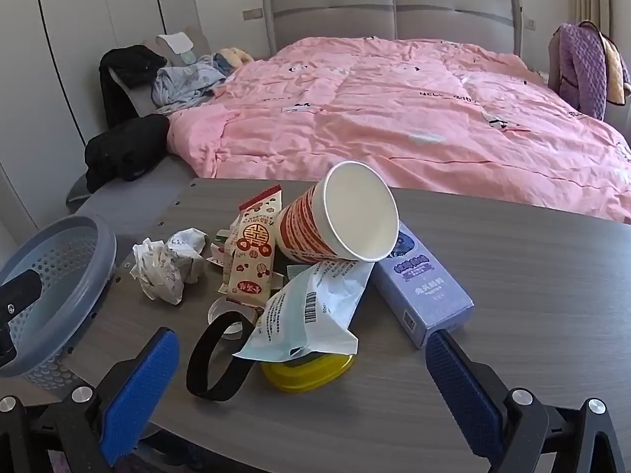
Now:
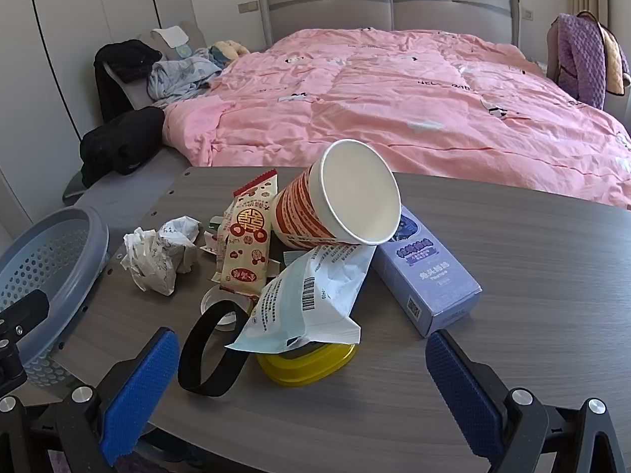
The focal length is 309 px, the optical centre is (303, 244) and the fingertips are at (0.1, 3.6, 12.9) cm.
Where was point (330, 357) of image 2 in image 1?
[329, 366]
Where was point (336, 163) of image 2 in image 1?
[338, 183]
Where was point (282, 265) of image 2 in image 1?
[285, 278]
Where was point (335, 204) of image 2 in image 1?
[336, 223]
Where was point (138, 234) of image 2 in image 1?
[147, 245]
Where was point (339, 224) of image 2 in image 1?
[339, 242]
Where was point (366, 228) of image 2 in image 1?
[365, 246]
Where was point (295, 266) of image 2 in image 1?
[298, 280]
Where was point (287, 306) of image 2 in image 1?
[290, 319]
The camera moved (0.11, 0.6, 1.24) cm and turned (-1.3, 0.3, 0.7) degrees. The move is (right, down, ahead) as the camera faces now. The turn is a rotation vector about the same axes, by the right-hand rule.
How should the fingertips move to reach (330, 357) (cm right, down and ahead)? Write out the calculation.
Same point in image 1: (329, 366)
Lens distortion: small
Corrected for the turn = (329, 366) rotated by (1.3, -0.3, -0.7) degrees = (329, 358)
Shift in x = 329 - 330 = -1 px, too small to triangulate
Depth by eye ≈ 18.1 cm
Right of the camera ≈ 1.6 cm
Down from the camera ≈ 6.9 cm
From the fingertips = (right, down, depth) - fingertips = (1.6, 6.9, 18.1) - (0.1, 3.6, 12.9) = (1.5, 3.3, 5.2) cm
Between the fingers? no
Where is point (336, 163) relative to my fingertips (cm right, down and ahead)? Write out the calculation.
Same point in image 1: (338, 183)
Lens distortion: too large to triangulate
Depth by eye ≈ 19.7 cm
Right of the camera ≈ 2.2 cm
Down from the camera ≈ -5.3 cm
From the fingertips = (right, down, depth) - fingertips = (2.2, -5.3, 19.7) - (0.1, 3.6, 12.9) = (2.1, -8.9, 6.8) cm
Between the fingers? no
